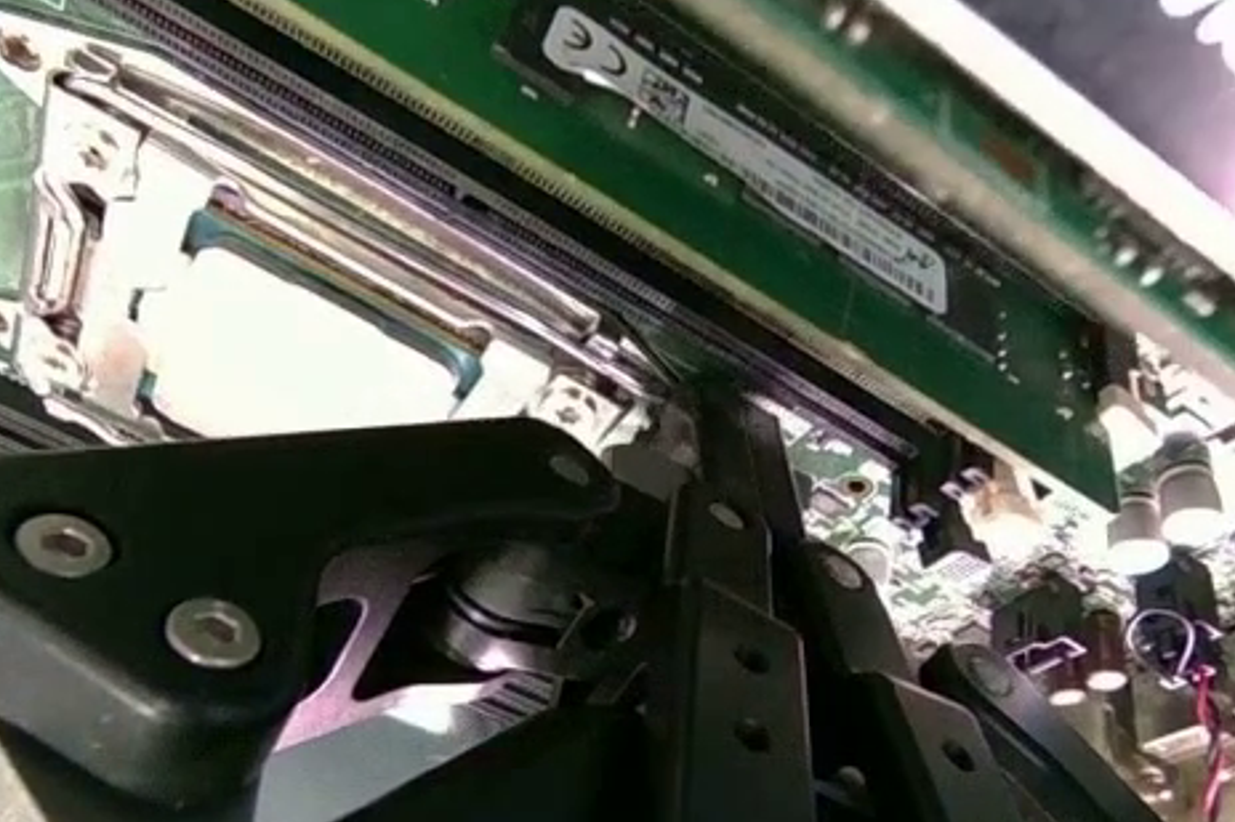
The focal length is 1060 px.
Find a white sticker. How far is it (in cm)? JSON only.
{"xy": [589, 49], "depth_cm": 9.7}
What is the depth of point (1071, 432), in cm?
11.3
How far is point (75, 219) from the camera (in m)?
0.14
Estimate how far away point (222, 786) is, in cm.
7.5
